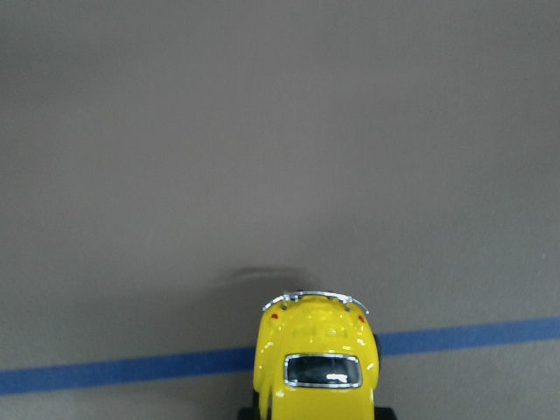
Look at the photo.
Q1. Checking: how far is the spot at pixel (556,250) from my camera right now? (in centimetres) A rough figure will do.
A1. Somewhere near 19 cm.

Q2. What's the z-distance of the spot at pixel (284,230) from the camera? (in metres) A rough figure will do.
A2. Around 0.18 m.

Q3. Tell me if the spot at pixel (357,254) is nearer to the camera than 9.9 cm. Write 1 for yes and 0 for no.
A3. 0

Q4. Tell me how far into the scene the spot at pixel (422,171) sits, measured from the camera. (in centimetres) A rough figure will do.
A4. Its depth is about 19 cm.

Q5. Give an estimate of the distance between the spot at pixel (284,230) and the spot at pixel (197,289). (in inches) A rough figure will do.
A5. I get 2 in.

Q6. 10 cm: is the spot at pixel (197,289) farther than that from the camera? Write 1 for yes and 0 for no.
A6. 1

